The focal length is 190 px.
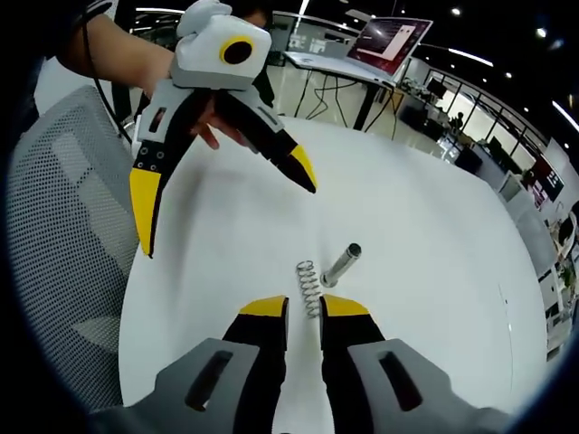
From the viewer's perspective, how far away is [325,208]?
23.1 cm

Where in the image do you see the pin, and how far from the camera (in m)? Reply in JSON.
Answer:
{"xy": [341, 263], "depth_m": 0.136}

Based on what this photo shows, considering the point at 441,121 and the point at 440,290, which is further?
the point at 441,121

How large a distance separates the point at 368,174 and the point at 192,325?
0.323m

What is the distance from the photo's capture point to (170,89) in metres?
0.099

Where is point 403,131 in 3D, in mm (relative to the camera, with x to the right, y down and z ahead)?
(2162, -1709, 3209)

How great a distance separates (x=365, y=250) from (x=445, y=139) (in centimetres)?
520.0

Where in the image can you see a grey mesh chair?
[64, 227]

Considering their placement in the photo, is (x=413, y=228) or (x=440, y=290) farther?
(x=413, y=228)

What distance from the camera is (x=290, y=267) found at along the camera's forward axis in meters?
0.171

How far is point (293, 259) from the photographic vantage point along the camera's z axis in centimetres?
17.7

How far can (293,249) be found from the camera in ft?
0.607

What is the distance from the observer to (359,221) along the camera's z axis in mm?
227

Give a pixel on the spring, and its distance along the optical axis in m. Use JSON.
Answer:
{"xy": [308, 285], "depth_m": 0.161}

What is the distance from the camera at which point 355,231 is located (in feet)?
0.709

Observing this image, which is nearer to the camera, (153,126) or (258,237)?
(153,126)

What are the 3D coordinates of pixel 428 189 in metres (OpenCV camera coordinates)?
(0.277, -0.055, 0.334)

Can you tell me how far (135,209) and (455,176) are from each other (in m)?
0.710

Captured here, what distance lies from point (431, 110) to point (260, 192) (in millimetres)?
5027

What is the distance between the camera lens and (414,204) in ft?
0.927
